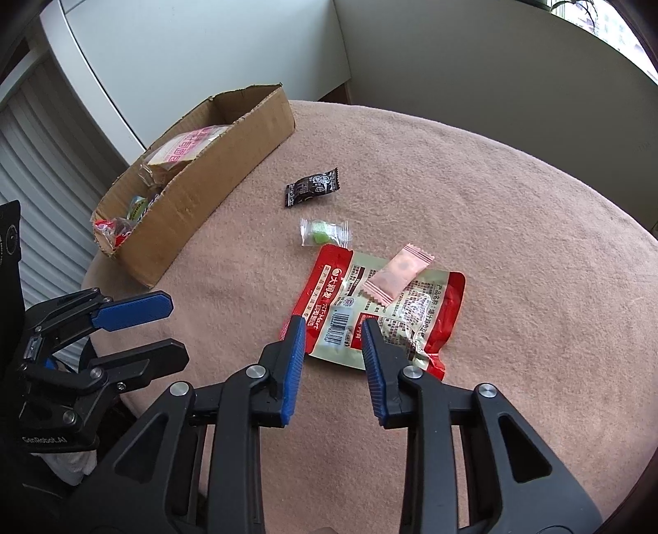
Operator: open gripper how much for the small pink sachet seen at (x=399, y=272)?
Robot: 1.8 cm
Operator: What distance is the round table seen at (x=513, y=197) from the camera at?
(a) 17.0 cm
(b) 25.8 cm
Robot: (a) 17.0 cm
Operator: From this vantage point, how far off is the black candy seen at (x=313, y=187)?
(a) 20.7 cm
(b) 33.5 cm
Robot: (a) 20.7 cm
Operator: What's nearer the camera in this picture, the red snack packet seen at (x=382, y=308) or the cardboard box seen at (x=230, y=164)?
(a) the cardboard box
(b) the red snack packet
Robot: (b) the red snack packet
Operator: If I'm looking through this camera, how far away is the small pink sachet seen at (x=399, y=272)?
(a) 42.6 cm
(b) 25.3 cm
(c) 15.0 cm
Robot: (c) 15.0 cm
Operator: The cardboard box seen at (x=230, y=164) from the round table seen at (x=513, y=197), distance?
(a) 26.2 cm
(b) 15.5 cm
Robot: (a) 26.2 cm
